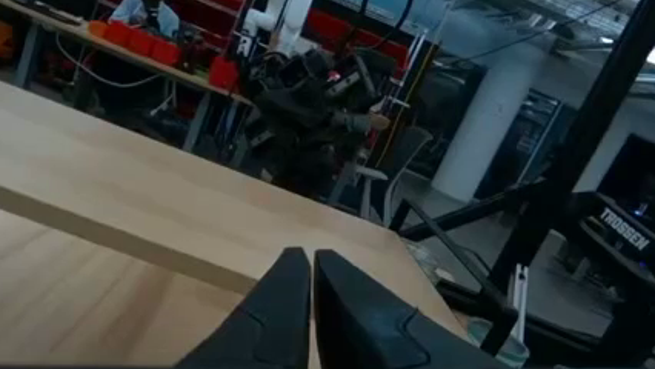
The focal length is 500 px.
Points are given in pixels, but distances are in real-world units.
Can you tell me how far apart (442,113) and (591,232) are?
3.518 m

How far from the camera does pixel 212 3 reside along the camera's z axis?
4.023 metres

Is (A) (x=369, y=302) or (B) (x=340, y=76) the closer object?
(A) (x=369, y=302)

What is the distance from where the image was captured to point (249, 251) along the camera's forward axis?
0.274m

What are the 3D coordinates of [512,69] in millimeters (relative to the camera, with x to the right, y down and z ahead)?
(1469, -916, 4170)

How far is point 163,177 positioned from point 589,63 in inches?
180.23

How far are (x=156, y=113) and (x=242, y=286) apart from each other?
326.1 centimetres

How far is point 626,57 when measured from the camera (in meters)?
0.714

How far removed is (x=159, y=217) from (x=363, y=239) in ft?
0.555

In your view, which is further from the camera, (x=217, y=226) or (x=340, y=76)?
(x=340, y=76)

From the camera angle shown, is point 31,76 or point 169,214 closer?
point 169,214

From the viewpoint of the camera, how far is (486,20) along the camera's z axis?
4186 millimetres

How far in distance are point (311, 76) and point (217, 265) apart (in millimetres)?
405

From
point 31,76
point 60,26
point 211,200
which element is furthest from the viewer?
point 31,76

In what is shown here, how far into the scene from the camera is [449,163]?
427.3 centimetres

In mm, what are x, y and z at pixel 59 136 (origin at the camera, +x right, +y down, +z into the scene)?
(-180, -32, 316)

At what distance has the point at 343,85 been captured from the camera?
587mm

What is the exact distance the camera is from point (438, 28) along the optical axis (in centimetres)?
413.2

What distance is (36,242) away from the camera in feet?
1.481

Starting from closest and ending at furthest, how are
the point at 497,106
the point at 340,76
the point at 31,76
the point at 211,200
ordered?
the point at 211,200 → the point at 340,76 → the point at 31,76 → the point at 497,106

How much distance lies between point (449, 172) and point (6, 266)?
4086mm

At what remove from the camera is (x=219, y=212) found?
30.7cm

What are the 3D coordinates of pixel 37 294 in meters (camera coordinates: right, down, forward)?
(-0.238, 0.091, 0.383)
